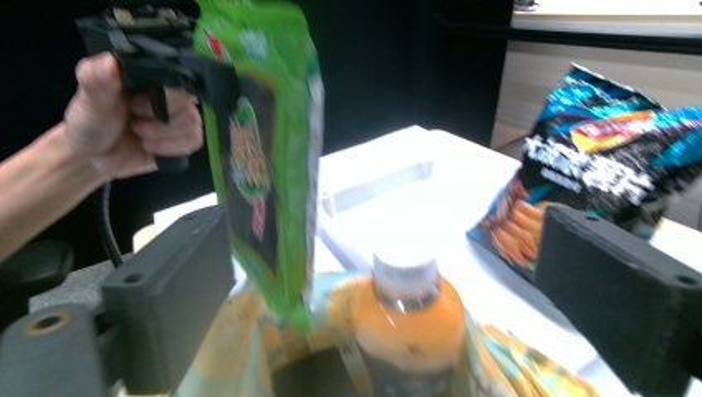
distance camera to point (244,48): 148 mm
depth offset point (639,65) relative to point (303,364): 952 mm
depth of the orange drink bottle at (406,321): 170 mm
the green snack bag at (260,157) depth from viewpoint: 161 mm
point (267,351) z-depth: 203 mm
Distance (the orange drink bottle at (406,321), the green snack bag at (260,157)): 102 mm
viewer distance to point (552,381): 195 mm
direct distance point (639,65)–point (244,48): 1508 mm
